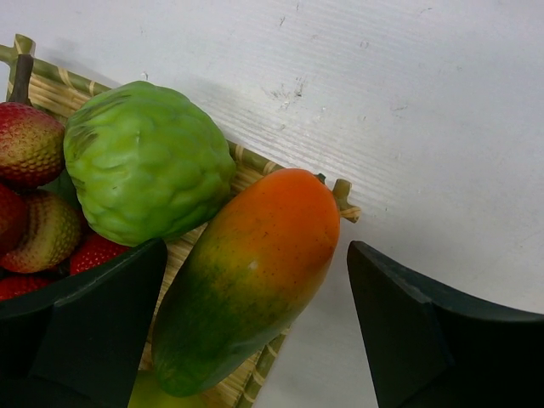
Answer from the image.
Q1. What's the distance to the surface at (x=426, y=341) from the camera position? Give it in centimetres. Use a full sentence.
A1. Seen from the camera, the surface at (x=426, y=341) lies at a depth of 7.8 cm.

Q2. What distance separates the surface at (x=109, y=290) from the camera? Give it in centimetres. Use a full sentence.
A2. Relative to the camera, the surface at (x=109, y=290) sits at a depth of 9.9 cm.

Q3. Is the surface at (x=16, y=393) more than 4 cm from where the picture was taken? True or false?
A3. True

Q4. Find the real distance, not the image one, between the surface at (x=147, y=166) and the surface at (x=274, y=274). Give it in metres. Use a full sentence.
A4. The distance of the surface at (x=147, y=166) from the surface at (x=274, y=274) is about 0.062 m.

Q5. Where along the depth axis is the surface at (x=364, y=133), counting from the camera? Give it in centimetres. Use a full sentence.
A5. The distance from the camera to the surface at (x=364, y=133) is 19.1 cm.

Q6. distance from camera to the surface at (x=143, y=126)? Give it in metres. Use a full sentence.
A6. The distance between the lens and the surface at (x=143, y=126) is 0.125 m.

